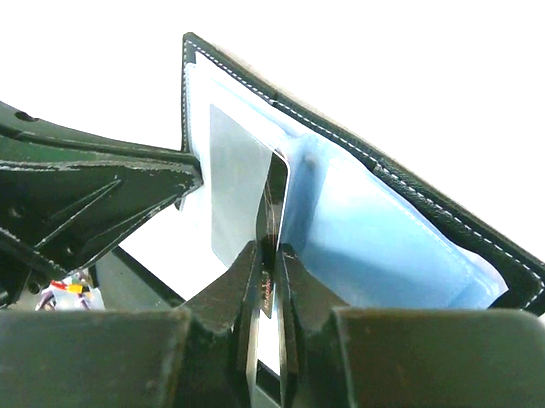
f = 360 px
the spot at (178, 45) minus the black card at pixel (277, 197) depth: 4.1 centimetres
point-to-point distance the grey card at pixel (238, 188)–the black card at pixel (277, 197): 3.1 centimetres
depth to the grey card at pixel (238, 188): 15.6 centimetres
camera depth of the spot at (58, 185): 15.7 centimetres
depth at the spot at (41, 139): 15.5 centimetres
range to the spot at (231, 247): 17.7 centimetres
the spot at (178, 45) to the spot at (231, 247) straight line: 10.0 centimetres
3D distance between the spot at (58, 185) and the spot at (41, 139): 2.1 centimetres
